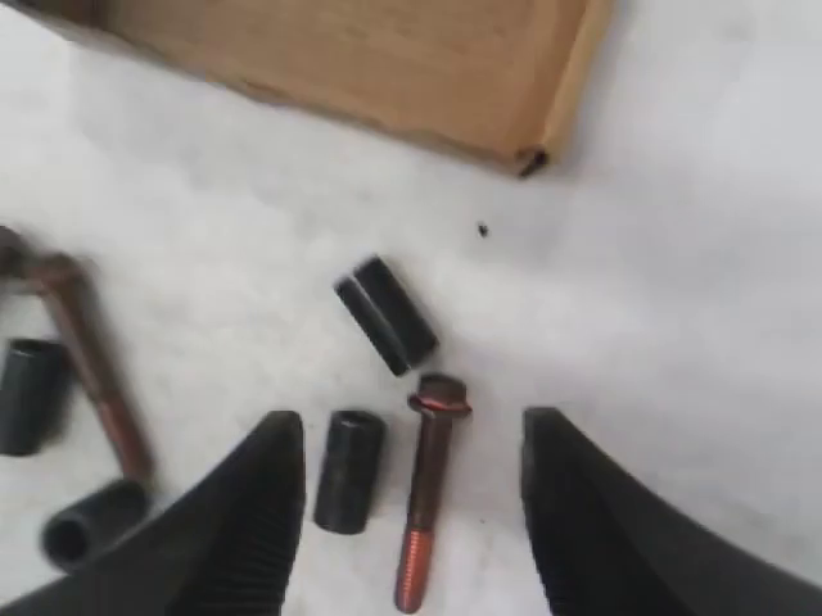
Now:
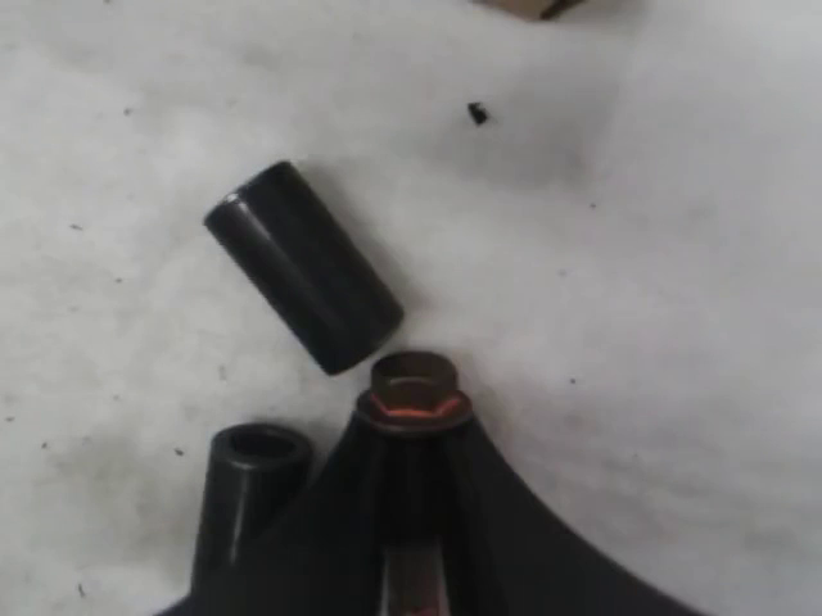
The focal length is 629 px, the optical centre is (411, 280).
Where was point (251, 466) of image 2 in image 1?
[350, 425]
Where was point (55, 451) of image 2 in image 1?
[242, 418]
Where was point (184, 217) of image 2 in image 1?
[320, 287]
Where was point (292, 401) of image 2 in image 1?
[376, 395]
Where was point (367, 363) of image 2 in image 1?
[416, 372]
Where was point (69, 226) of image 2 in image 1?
[260, 292]
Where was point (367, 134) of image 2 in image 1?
[421, 241]
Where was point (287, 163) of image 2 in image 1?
[378, 257]
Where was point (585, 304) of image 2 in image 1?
[551, 339]
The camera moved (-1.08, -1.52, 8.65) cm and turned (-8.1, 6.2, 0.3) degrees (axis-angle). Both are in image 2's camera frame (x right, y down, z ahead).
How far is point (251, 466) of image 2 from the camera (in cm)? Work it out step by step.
Same point in image 1: (350, 425)
Lens distortion: small
With the camera's turn undone = (350, 425) rotated by (8.1, -6.2, -0.3) degrees = (283, 336)
Disparity in y = 336 - 466 = -130 px
Pixels from centre = 336 - 280 = 56 px
Depth = (focal length * move down - pixels from centre * move ahead) / disparity = (629 * (-1.52) - 56 * 8.65) / (-130) = (-956.08 - 484.4) / (-130) = -1440.48 / (-130) = 11.1 cm
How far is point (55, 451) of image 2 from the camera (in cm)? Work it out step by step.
Same point in image 1: (242, 418)
Lens distortion: small
With the camera's turn undone = (242, 418) rotated by (8.1, -6.2, -0.3) degrees = (171, 331)
Disparity in y = 331 - 451 = -120 px
Pixels from centre = 331 - 280 = 51 px
Depth = (focal length * move down - pixels from centre * move ahead) / disparity = (629 * (-1.52) - 51 * 8.65) / (-120) = (-956.08 - 441.15) / (-120) = -1397.23 / (-120) = 11.6 cm
